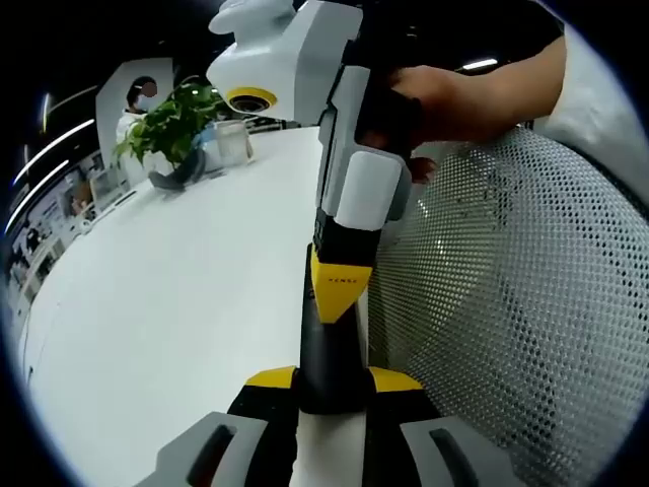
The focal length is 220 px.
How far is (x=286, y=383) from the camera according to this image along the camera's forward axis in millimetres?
83

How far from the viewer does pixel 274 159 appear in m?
0.520

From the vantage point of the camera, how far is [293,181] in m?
0.380

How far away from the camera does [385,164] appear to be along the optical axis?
0.236 feet

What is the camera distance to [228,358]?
131mm

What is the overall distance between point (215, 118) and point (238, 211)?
41.5 centimetres

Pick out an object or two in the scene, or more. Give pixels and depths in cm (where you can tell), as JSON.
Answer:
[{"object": "white table", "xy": [182, 304], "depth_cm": 16.6}, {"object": "slim black remote control", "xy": [331, 350], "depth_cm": 10.8}, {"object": "clear container", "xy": [234, 143]}, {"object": "potted plant", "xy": [172, 122]}, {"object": "person", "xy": [138, 101]}]

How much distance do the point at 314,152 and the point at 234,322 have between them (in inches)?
21.00

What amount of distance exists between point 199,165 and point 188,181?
0.053 m

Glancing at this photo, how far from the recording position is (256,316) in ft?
0.527

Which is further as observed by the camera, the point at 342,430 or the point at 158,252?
the point at 158,252

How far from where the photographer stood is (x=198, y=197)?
1.200ft

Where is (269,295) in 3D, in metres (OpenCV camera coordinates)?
(-0.057, 0.031, 0.176)

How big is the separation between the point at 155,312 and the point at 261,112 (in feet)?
0.679

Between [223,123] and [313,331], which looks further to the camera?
[223,123]

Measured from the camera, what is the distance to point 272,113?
102mm

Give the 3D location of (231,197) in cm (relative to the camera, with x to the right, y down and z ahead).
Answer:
(-18.8, -11.2, 34.4)

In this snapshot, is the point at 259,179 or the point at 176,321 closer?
the point at 176,321
